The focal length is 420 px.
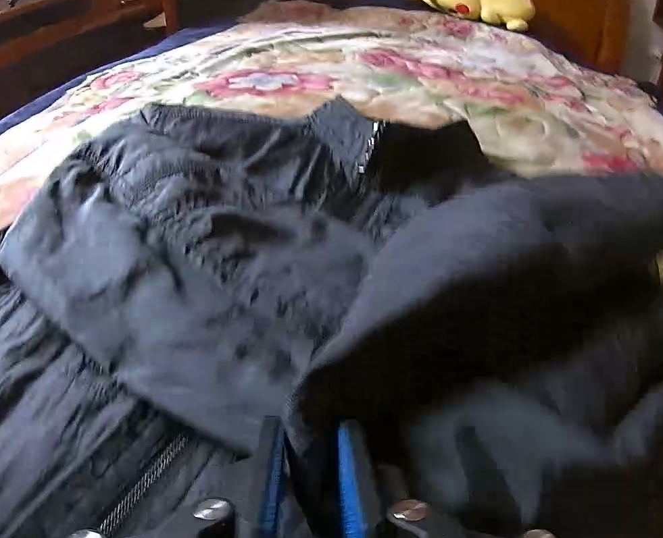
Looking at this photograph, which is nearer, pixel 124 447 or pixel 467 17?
pixel 124 447

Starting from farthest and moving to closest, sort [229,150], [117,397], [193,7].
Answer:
[193,7] > [229,150] > [117,397]

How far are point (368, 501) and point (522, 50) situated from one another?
1410 millimetres

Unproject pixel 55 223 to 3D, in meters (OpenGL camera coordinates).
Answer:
(-0.204, 0.041, -0.265)

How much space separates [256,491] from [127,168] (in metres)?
0.296

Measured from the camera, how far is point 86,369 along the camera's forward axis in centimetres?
20.6

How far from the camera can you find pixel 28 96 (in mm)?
1028

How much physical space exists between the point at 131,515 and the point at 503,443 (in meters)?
0.163

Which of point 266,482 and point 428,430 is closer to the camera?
point 266,482

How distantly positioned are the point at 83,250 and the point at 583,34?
5.648 ft

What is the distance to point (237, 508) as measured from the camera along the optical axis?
70 millimetres

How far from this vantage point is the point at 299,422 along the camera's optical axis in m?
0.116

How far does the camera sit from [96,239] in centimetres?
24.9

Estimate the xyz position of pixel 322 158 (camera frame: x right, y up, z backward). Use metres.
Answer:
(-0.007, 0.092, -0.340)

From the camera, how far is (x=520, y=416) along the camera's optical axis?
0.447 feet

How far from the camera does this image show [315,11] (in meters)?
1.254

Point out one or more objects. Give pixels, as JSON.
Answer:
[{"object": "sleeve", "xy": [503, 270]}]

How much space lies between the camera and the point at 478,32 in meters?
1.162
